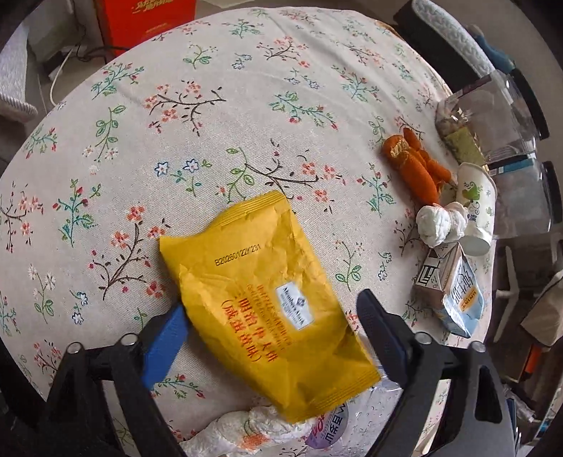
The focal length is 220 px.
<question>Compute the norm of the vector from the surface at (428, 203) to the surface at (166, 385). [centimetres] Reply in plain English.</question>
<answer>From the surface at (428, 203) to the surface at (166, 385) it is 24.6 centimetres.</answer>
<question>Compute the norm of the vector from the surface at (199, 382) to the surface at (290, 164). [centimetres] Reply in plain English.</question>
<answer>From the surface at (199, 382) to the surface at (290, 164) it is 15.2 centimetres.</answer>
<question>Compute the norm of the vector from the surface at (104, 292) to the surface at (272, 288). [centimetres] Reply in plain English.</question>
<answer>From the surface at (104, 292) to the surface at (272, 288) it is 10.0 centimetres.</answer>
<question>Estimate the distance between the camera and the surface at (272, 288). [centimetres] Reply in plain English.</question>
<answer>Relative to the camera, the surface at (272, 288) sits at a depth of 10.3 centimetres.</answer>
